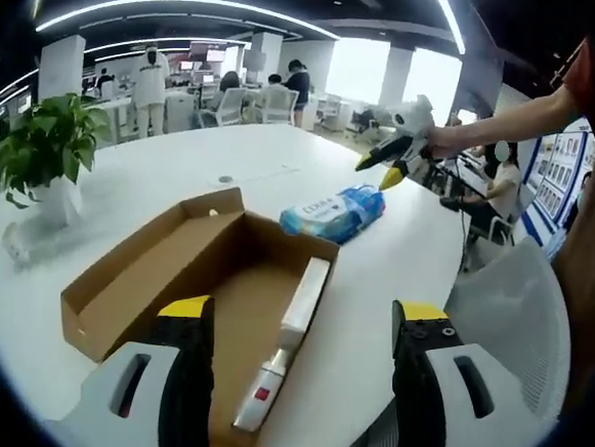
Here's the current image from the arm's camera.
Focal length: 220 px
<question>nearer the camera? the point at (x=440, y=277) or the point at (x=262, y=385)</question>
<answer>the point at (x=262, y=385)</answer>
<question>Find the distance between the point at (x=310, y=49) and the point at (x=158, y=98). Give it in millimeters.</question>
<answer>5153 mm</answer>
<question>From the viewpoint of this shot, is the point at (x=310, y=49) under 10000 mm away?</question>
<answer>yes</answer>
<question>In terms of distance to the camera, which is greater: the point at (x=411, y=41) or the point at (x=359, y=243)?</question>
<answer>the point at (x=411, y=41)</answer>
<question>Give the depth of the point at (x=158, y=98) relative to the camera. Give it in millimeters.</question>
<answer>1857 mm</answer>
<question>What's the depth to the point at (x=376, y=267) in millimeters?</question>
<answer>399 mm</answer>
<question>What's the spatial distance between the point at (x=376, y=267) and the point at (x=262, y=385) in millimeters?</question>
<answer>302 mm</answer>
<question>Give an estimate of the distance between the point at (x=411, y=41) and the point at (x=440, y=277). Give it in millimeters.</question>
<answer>5658 mm</answer>
